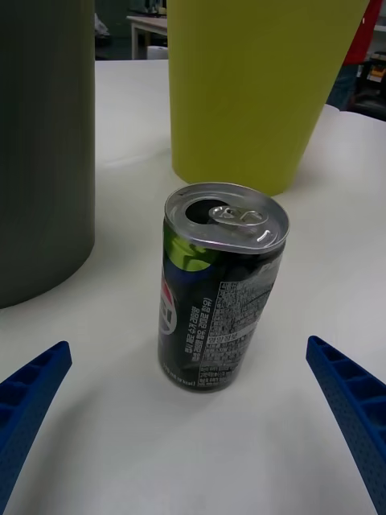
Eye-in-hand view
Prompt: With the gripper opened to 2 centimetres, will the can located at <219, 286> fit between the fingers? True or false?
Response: False.

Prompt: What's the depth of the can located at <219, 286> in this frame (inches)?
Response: 5 inches.

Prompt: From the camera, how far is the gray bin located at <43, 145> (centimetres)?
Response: 16 centimetres.

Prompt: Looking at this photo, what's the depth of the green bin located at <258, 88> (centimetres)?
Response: 28 centimetres.

